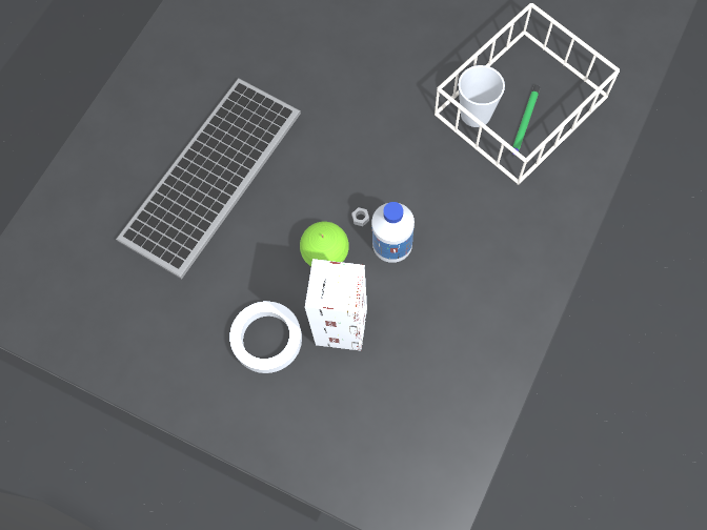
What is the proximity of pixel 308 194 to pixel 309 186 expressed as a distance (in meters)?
0.014

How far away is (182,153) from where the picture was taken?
1.442 metres

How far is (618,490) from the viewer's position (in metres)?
2.007

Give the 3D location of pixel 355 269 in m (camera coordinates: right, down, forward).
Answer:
(0.002, 0.007, 1.157)

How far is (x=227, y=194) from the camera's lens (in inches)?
55.62

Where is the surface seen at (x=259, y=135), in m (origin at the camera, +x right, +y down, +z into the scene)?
(-0.161, -0.223, 1.446)

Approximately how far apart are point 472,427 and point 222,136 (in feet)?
2.111

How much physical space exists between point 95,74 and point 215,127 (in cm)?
117.5

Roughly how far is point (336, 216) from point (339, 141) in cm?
14.1

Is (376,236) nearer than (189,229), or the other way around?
(376,236)

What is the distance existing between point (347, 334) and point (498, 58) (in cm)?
60.0

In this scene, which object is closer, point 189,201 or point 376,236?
point 376,236

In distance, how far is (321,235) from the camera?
1318 mm

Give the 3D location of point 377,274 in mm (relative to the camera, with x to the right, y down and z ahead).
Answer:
(39, 16, 1369)

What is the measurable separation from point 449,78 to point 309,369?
1.744 feet

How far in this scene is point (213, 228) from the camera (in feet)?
4.565

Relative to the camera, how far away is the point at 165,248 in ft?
4.534

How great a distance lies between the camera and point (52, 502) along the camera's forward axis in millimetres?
2045

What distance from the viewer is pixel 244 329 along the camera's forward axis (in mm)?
1337

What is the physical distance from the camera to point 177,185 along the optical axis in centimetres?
141.8
